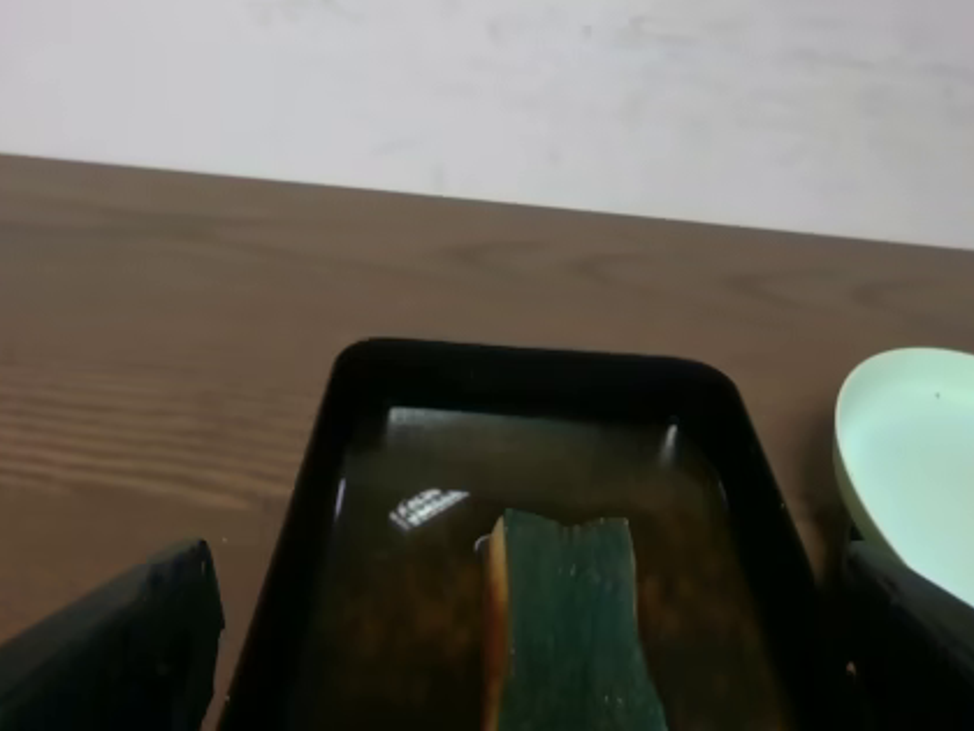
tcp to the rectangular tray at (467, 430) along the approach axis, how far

9.2 in

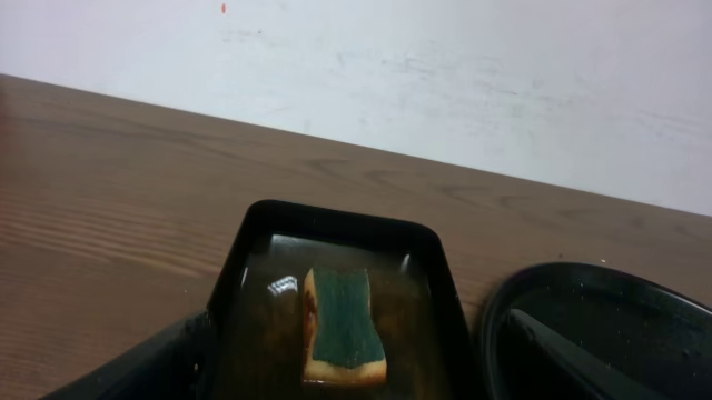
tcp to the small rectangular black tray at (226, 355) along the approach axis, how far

4.2 in

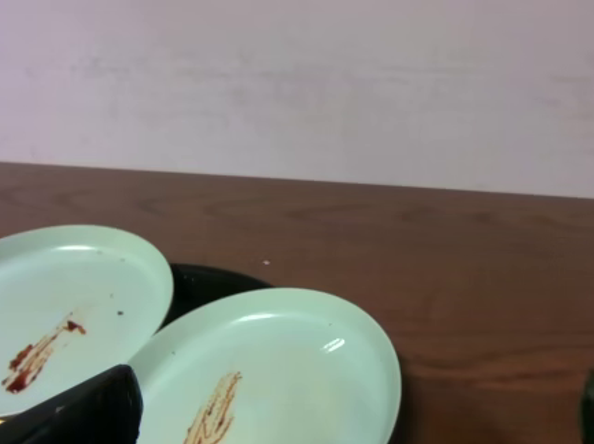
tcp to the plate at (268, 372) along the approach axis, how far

6.5 in

